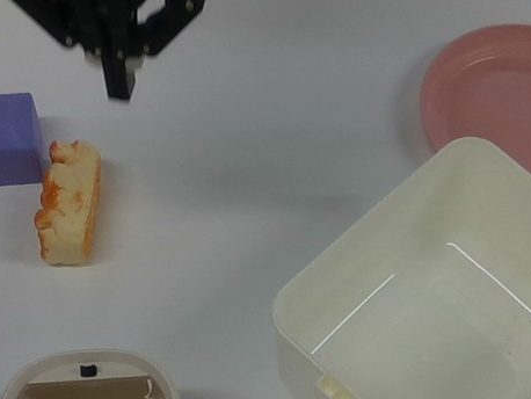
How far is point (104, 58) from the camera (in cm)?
66.8
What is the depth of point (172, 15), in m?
0.627
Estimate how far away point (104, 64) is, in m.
0.672
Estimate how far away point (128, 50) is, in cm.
65.7
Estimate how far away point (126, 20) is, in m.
0.630
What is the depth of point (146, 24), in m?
0.655
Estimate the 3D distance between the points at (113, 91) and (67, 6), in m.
0.062
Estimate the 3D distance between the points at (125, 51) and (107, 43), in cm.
1.5
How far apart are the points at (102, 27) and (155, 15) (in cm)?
3.5
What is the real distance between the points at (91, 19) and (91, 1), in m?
0.011
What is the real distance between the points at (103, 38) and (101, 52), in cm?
1.1
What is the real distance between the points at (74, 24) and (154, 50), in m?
0.054
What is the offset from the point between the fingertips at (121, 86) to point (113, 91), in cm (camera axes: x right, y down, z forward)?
-0.4, 0.5, -1.0
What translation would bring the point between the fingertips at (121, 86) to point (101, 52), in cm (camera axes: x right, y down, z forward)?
-0.8, -1.3, -3.9
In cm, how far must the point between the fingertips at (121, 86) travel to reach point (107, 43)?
4.4
